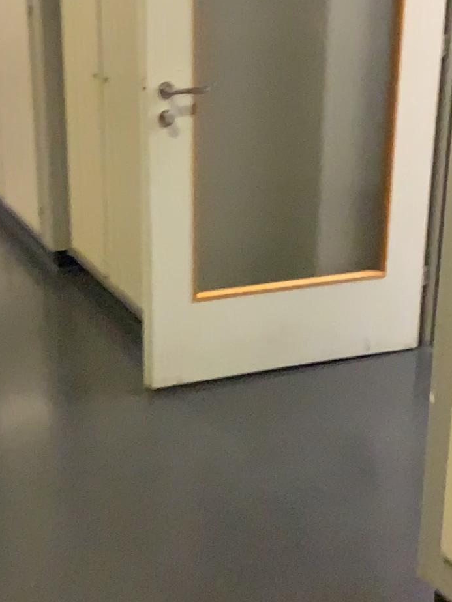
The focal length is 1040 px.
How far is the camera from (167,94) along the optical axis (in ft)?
10.1

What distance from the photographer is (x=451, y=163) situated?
6.59 feet

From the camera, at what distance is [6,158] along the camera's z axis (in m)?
4.80

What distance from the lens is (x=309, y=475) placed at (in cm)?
293

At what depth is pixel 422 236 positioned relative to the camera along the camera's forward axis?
359 cm

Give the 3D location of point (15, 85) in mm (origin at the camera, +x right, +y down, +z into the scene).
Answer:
(-925, -953, 4499)

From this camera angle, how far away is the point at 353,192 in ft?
11.6

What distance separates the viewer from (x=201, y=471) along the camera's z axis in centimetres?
293

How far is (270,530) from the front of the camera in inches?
105

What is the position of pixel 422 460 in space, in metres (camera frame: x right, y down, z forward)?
(0.45, 0.37, 2.42)

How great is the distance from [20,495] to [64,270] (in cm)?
178

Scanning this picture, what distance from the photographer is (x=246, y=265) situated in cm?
375

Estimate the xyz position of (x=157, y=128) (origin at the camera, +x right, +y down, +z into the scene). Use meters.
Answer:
(-0.20, -0.52, 3.10)

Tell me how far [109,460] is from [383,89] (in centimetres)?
150
